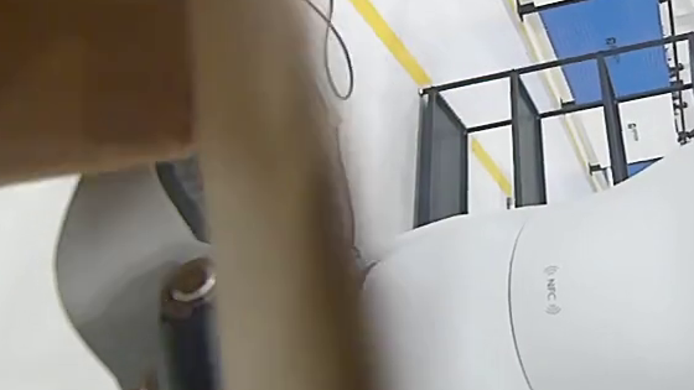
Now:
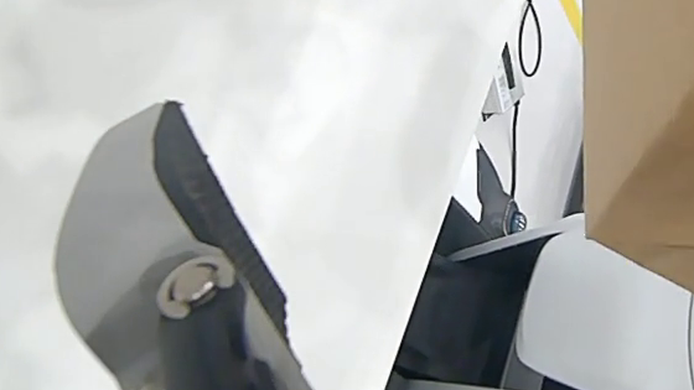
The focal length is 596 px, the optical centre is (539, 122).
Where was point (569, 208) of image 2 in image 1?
[412, 226]
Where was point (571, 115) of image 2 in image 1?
[402, 129]
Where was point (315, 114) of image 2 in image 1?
[7, 214]
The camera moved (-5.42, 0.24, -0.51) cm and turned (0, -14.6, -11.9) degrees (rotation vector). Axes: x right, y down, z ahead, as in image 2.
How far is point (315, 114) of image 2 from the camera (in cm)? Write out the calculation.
Match in image 1: (7, 214)
Lens distortion: too large to triangulate
Depth by eye ≈ 32.5 cm
